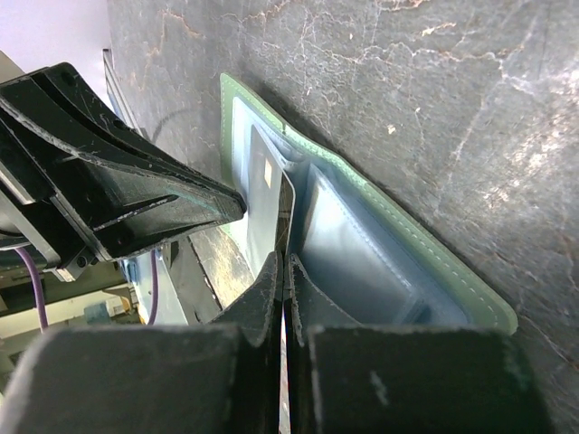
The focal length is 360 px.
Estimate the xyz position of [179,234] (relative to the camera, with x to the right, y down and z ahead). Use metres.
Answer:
(-0.060, 0.009, 0.197)

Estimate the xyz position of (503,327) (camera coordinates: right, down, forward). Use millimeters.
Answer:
(53, 27, 86)

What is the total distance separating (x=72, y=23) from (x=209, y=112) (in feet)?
1.561

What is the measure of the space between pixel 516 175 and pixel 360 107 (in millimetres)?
53

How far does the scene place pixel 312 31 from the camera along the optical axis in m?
0.128

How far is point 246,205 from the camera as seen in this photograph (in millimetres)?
193

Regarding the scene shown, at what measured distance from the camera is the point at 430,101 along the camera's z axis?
9.4 centimetres

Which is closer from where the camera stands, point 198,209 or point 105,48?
point 198,209

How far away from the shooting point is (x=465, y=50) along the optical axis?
3.28 inches

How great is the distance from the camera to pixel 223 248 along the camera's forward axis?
26.2 centimetres

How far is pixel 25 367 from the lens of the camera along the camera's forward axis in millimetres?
32

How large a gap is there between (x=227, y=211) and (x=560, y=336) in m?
0.149

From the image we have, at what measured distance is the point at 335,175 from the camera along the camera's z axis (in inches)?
4.95

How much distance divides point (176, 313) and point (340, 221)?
38.8cm

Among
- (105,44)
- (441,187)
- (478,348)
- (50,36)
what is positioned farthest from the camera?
(105,44)

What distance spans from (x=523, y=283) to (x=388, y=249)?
34 millimetres

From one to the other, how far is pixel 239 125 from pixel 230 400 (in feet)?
0.512

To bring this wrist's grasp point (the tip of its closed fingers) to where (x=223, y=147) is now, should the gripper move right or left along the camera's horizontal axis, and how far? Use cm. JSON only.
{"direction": "left", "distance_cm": 3.6}

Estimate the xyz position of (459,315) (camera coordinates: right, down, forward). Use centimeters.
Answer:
(4.3, 2.4, 8.9)

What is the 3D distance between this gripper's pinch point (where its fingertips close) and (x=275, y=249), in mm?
10

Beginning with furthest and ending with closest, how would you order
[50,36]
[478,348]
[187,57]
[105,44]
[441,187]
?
[105,44] → [50,36] → [187,57] → [441,187] → [478,348]

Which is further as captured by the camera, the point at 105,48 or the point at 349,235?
the point at 105,48

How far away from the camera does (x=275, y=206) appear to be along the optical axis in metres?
0.150

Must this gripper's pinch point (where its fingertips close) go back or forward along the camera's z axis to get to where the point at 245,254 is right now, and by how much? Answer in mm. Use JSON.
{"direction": "forward", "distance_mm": 63}

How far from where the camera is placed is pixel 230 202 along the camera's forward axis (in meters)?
0.189

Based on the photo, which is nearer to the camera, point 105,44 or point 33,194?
point 33,194

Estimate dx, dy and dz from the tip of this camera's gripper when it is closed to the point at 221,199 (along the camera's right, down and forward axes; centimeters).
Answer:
(-3.3, -2.8, 3.8)
